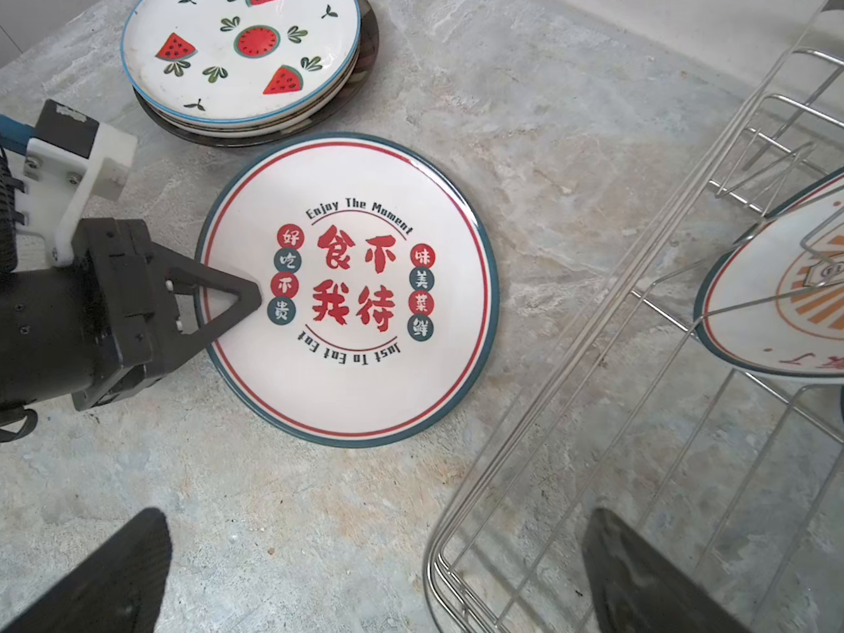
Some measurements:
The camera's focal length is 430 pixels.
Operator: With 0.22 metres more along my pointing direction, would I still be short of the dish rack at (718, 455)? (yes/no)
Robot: No.
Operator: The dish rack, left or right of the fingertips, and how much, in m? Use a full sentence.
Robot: The left-right offset of the dish rack with respect to the end effector is 0.218 metres right.
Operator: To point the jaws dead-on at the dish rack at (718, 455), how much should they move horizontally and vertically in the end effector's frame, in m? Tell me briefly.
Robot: Move 0.218 metres right and 0.112 metres down.
